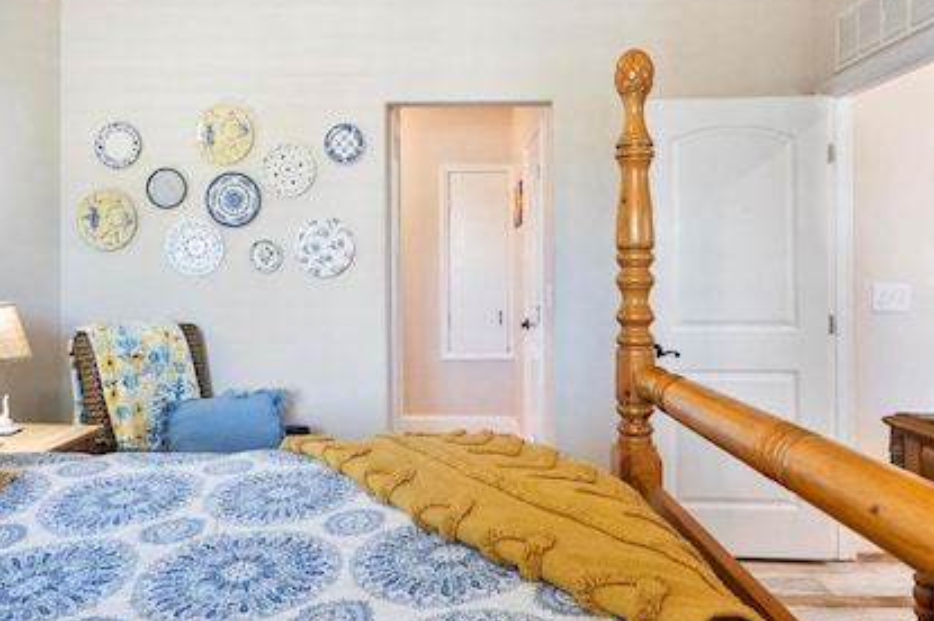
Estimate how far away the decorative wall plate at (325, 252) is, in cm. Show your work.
Opposite edges: (294, 248), (356, 248)
Actual size ~ 29.3 cm
Size in the image = 356 - 294 = 62 px
Focal length ~ 620 px
Depth = focal length * actual size / size in the image = 620 * 29.3 / 62 = 293.0 cm
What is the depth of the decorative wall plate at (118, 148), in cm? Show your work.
Opposite edges: (118, 120), (118, 169)
Actual size ~ 23.6 cm
Size in the image = 169 - 120 = 49 px
Depth = focal length * actual size / size in the image = 620 * 23.6 / 49 = 298.6 cm
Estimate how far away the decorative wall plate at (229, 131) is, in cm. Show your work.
Opposite edges: (225, 104), (225, 166)
Actual size ~ 29.8 cm
Size in the image = 166 - 104 = 62 px
Depth = focal length * actual size / size in the image = 620 * 29.8 / 62 = 298.0 cm
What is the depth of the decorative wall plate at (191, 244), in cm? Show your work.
Opposite edges: (164, 247), (225, 247)
Actual size ~ 28.8 cm
Size in the image = 225 - 164 = 61 px
Depth = focal length * actual size / size in the image = 620 * 28.8 / 61 = 292.7 cm
